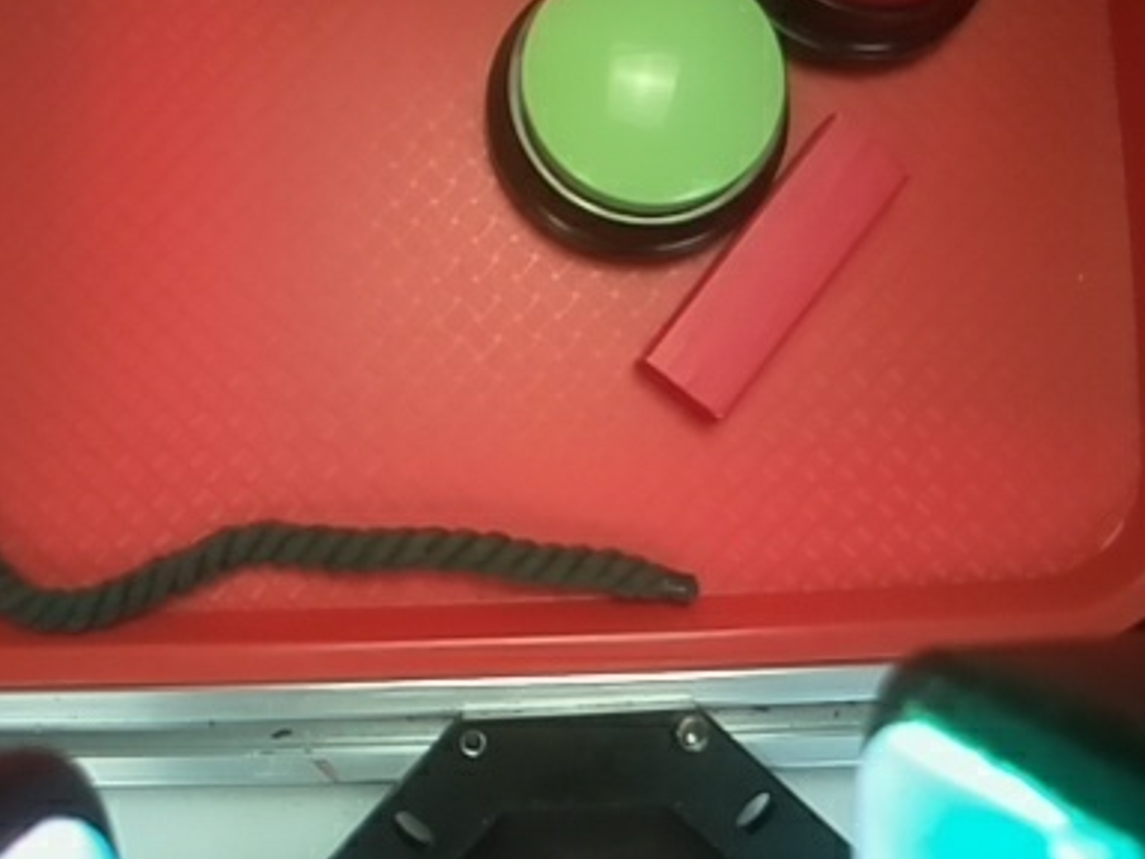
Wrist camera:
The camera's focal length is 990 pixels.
The actual distance between the tray at column 192, row 174 and the green-topped button at column 645, row 85 is close to 0.142 meters.
Judging from the image, the red block is about 0.097 meters long.
The width across the red block works out to 0.030 meters.
